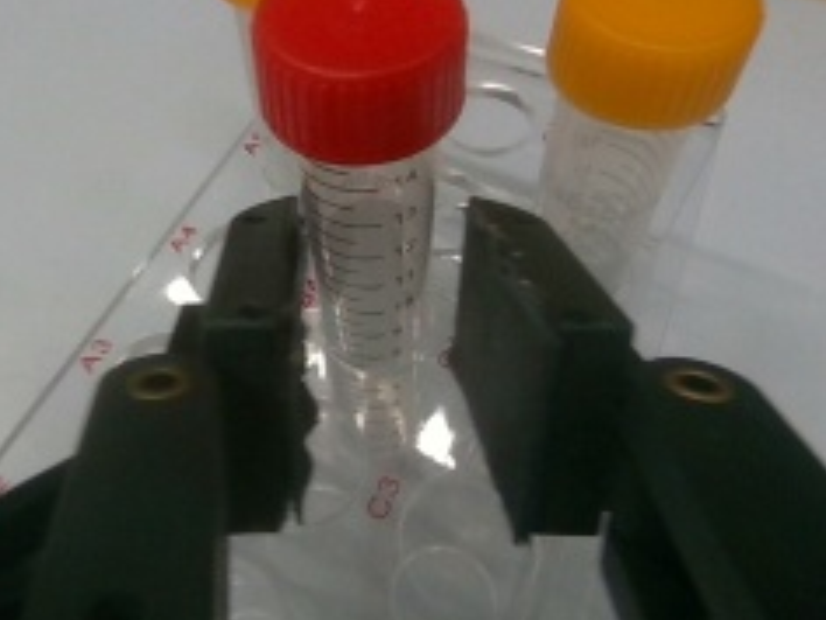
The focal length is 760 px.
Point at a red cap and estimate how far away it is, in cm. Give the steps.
Pixel: (362, 19)
Edges: (257, 59), (463, 59)
Apparent size = 463 - 257 = 206 px
True size: about 1.7 cm
Distance from the camera = focal length * true size / apparent size = 760 * 1.7 / 206 = 6.3 cm
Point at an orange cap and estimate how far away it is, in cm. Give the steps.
Pixel: (656, 29)
Edges: (562, 3), (745, 64)
Apparent size = sqrt((745 - 562)^2 + (64 - 3)^2) = 193 px
True size: about 2.0 cm
Distance from the camera = focal length * true size / apparent size = 760 * 2.0 / 193 = 7.9 cm
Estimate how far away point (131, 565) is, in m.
0.05
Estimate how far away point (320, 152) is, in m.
0.06
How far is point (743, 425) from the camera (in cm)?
6.3
